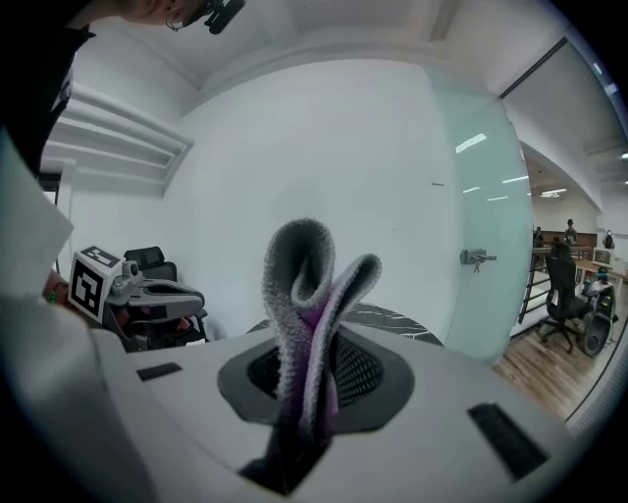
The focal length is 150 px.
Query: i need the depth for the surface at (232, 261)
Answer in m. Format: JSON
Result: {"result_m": 0.944}
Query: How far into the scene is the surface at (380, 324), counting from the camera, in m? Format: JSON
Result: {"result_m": 0.597}
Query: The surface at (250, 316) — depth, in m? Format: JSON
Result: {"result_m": 0.966}
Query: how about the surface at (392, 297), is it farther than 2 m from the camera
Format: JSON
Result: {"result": false}
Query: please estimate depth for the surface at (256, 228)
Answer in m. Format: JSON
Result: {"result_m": 0.883}
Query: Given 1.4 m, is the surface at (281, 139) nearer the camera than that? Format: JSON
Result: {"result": true}
